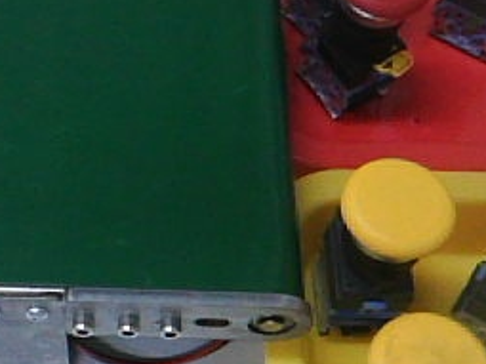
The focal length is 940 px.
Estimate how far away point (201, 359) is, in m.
0.364
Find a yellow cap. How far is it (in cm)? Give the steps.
Pixel: (399, 214)
Edge pixels: (367, 164), (426, 253)
Size in the image = sqrt((426 - 367)^2 + (253 - 164)^2) = 107 px
Actual size ≈ 3.6 cm
Depth = focal length * actual size / size in the image = 940 * 3.6 / 107 = 31.6 cm
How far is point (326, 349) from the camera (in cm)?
36.8
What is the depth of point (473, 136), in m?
0.421
